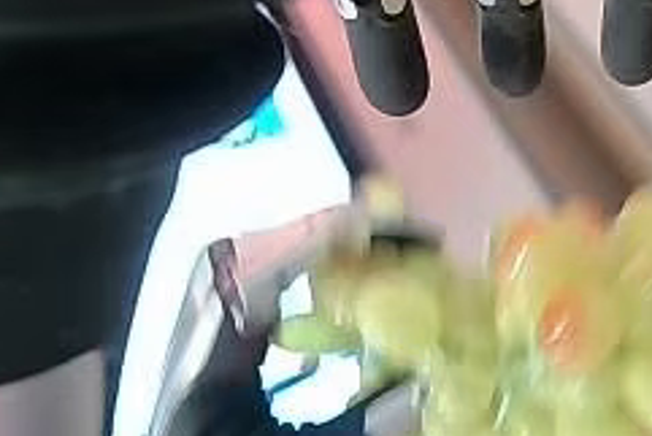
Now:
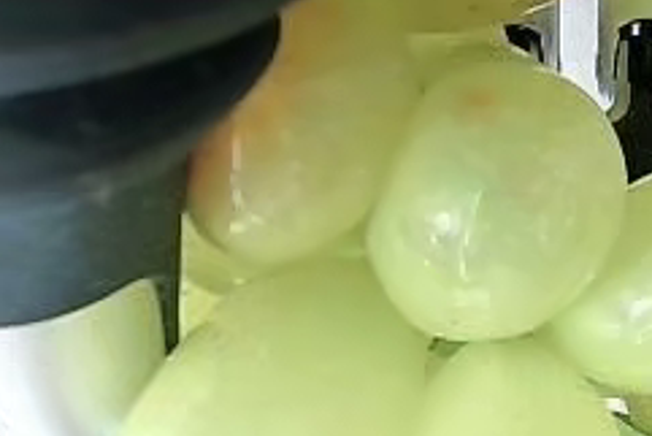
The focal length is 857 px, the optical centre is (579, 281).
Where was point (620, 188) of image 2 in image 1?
moved
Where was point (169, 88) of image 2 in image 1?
on the gripper
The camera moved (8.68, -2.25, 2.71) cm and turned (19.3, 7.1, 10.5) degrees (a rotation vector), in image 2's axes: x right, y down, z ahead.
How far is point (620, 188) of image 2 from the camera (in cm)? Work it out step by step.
Match in image 1: it moved, so can't triangulate
Estimated depth ≈ 8.2 cm
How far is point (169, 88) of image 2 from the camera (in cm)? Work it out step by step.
Match in image 1: it moves with the camera, so can't triangulate
Estimated depth ≈ 5.7 cm
